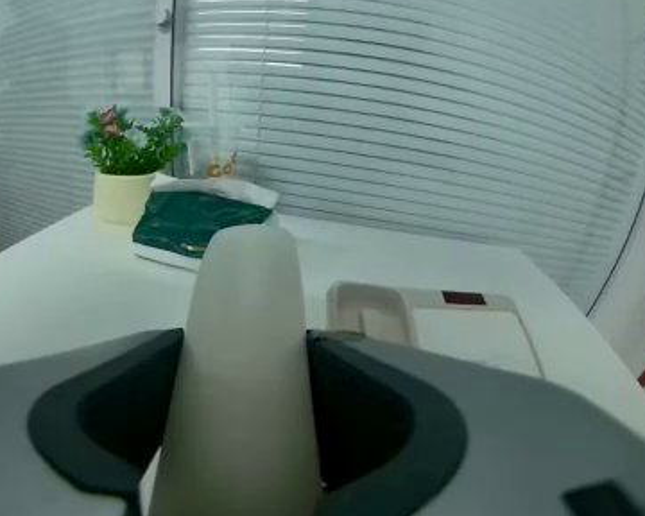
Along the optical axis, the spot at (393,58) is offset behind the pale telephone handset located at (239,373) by 26.4 cm.
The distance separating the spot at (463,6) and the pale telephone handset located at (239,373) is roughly 55.0 cm.
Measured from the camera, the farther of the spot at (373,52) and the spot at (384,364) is the spot at (373,52).
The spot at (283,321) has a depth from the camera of 11.3 cm.
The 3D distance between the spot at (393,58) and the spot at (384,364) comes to 44.6 cm.
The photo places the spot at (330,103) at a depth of 39.5 cm.
